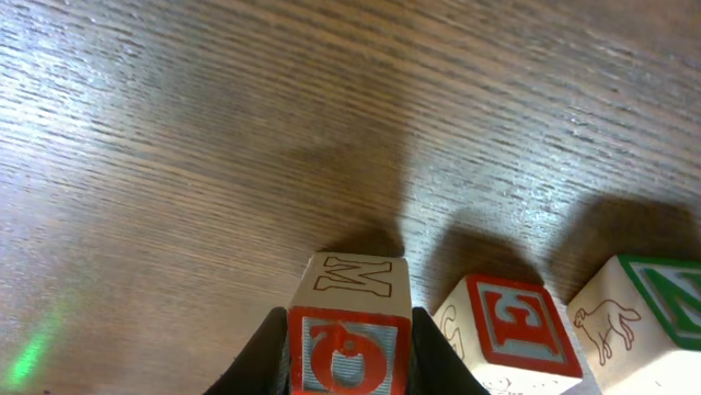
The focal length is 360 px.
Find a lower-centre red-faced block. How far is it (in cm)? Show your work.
Location: (351, 330)
Opposite edges: (287, 323), (411, 323)
Apparent size = 411 - 287 = 124 px
Physical size ≈ 2.8 cm
Distance from the camera = focal length × physical size / apparent size = 360 × 2.8 / 124 = 8.1 cm
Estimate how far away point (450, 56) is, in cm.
7.0
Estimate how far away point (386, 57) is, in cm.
7.1
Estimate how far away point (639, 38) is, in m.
0.066
